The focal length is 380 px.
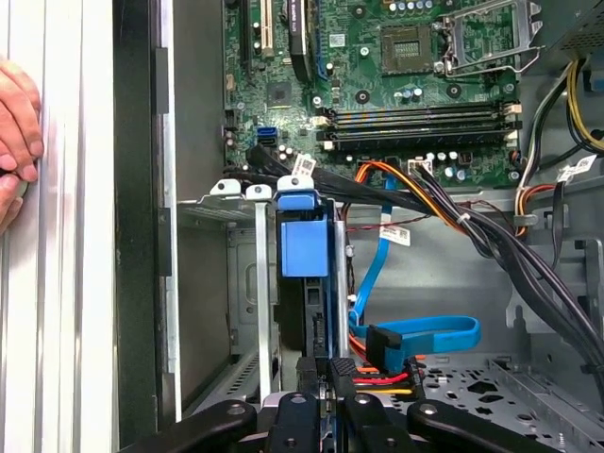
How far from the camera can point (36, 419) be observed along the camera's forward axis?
36.4 cm

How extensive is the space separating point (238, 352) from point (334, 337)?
0.559 ft

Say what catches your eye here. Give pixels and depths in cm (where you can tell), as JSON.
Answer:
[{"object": "table", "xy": [65, 282], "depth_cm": 36.6}, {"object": "blue data cable", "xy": [415, 331]}, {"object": "metal drive cage", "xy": [246, 282], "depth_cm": 33.9}, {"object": "motherboard", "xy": [378, 85], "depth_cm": 31.8}, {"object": "disk", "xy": [306, 275], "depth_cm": 17.8}]

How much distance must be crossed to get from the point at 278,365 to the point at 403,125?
8.57 inches

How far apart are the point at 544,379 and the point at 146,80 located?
13.06 inches

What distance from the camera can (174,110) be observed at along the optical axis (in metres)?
0.179

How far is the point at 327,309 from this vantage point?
0.185 m

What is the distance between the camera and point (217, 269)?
1.011 ft

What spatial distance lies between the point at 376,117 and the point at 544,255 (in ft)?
0.529

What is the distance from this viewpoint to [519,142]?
309mm

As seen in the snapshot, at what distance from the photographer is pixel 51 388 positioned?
364 millimetres

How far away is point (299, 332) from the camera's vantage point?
0.182 metres

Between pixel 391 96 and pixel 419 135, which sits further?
pixel 391 96

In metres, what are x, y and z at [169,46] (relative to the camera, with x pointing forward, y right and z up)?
(0.179, -0.063, 0.090)

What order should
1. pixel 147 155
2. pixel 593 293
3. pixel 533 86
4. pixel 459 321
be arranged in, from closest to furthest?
pixel 147 155
pixel 459 321
pixel 593 293
pixel 533 86

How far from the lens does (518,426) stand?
0.213 m

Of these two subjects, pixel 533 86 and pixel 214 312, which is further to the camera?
pixel 533 86

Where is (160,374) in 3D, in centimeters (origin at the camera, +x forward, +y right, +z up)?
(17.1, -6.4, -6.6)
